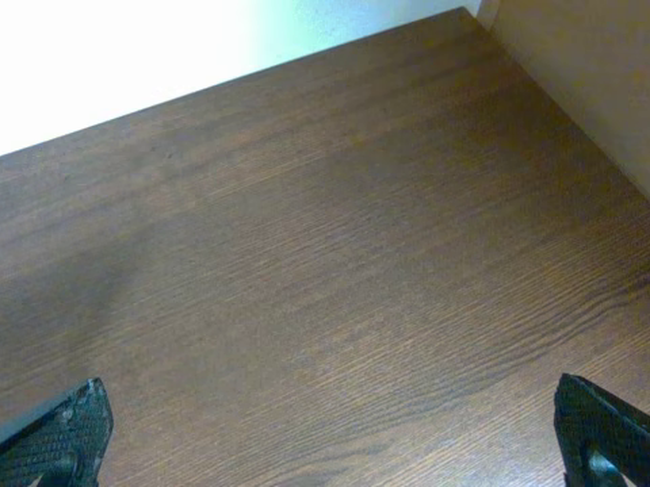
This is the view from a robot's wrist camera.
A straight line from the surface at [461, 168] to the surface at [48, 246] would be 42 centimeters long.
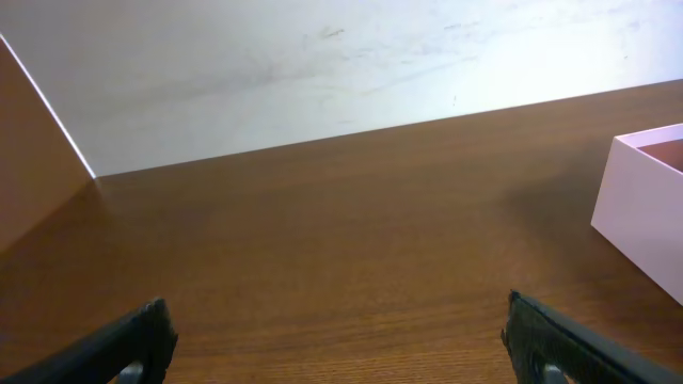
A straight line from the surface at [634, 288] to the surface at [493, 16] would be 42 centimeters long.
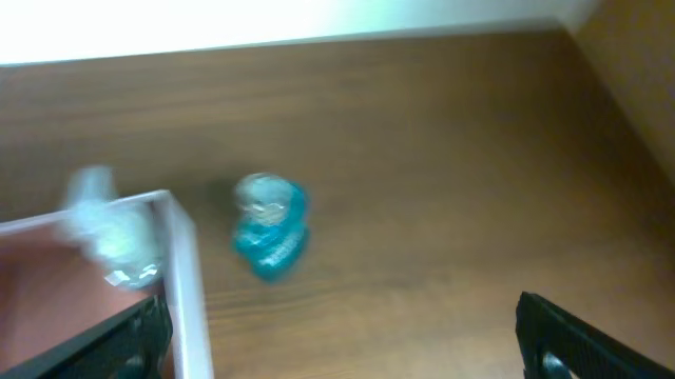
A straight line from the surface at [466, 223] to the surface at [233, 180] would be 31 centimeters long.
